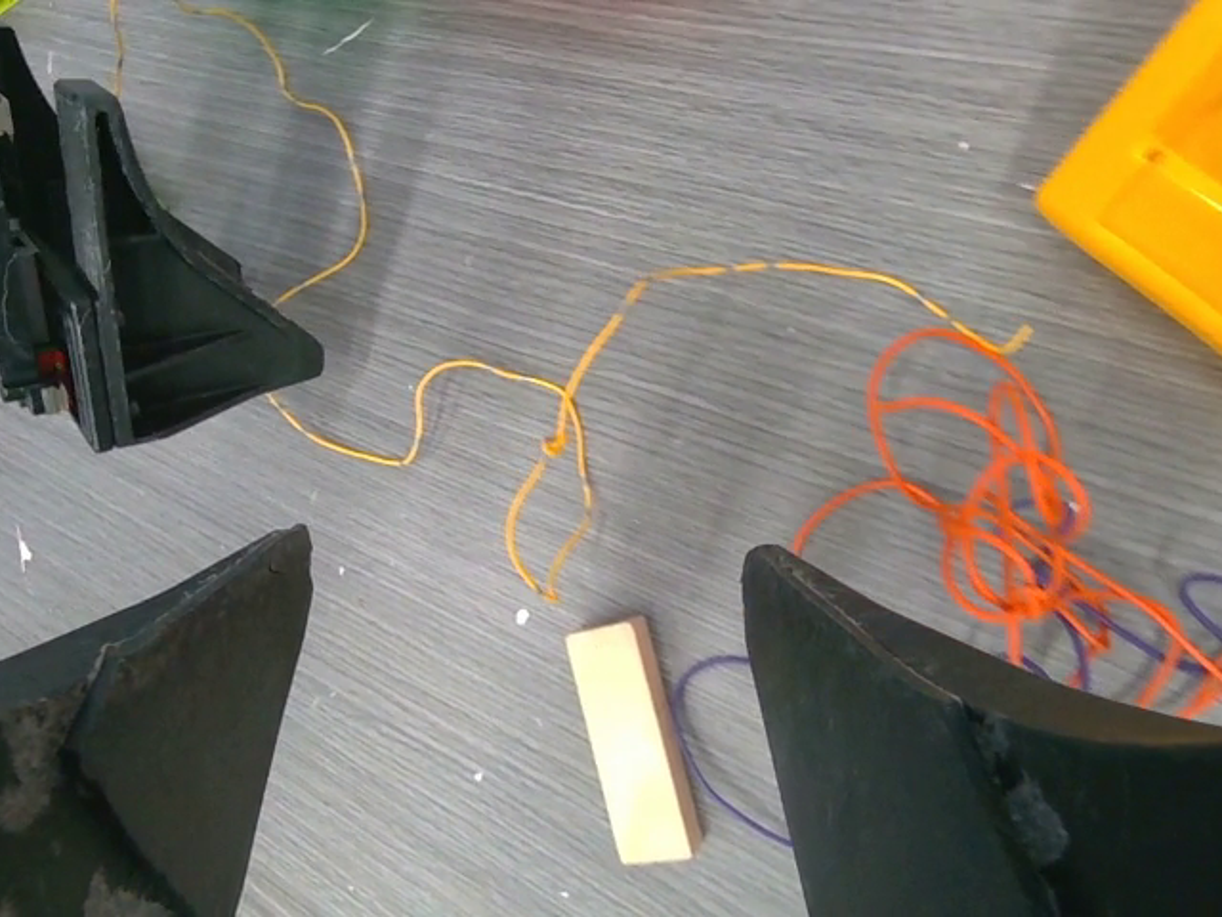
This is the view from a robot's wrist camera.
(1) What is the longest measurement of the small wooden block?
Solution: 74 millimetres
(2) Tell me how wide the small wooden block is.
Solution: 26 millimetres
(3) Report the point-to-point distance between the small wooden block located at (610, 654) and the yellow bin located at (1194, 190).
Solution: 193 millimetres
(4) How far away from the viewer does the small wooden block sit?
Solution: 266 millimetres
